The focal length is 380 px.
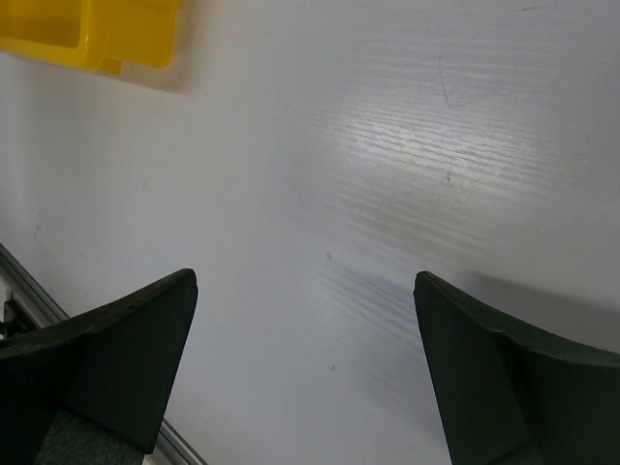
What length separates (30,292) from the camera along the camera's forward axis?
1.572 feet

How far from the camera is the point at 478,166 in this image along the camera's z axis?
155mm

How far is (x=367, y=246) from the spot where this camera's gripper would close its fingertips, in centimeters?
5.0

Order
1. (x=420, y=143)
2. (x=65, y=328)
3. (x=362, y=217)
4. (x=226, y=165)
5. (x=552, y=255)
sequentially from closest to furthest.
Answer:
(x=65, y=328), (x=552, y=255), (x=420, y=143), (x=362, y=217), (x=226, y=165)

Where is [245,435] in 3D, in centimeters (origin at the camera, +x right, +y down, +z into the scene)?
(-4.9, 13.8, 25.3)

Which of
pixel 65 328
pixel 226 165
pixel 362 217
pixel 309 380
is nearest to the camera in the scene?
pixel 65 328

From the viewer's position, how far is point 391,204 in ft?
0.59

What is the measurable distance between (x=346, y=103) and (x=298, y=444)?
19.6cm

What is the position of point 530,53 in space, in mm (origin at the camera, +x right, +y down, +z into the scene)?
(79, -66, 141)

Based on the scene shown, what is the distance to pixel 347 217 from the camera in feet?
0.64

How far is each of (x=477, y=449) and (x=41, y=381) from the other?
94mm

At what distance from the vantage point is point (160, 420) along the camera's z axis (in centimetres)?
11.6

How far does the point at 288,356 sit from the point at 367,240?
0.09 meters

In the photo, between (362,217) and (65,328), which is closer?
(65,328)

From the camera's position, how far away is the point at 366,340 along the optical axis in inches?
7.56

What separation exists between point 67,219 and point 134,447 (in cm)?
37.7

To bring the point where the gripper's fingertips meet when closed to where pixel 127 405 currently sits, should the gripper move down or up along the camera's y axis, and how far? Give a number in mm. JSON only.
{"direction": "down", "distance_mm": 26}

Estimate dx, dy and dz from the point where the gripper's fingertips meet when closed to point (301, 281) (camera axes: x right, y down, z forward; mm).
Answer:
(-4, 10, 65)

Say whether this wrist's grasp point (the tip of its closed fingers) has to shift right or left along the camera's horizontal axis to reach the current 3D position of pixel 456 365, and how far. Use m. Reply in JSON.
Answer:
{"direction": "right", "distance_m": 0.044}

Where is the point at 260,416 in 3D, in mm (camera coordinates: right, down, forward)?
(-38, 120, 243)

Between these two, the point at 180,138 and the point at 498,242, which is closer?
the point at 498,242

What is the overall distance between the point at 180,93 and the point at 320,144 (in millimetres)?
131

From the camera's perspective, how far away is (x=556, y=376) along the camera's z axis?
0.197 ft

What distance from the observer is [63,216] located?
1.336ft

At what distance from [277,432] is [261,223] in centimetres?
13.0

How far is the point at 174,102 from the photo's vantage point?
0.898 ft

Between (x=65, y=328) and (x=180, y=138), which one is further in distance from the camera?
(x=180, y=138)
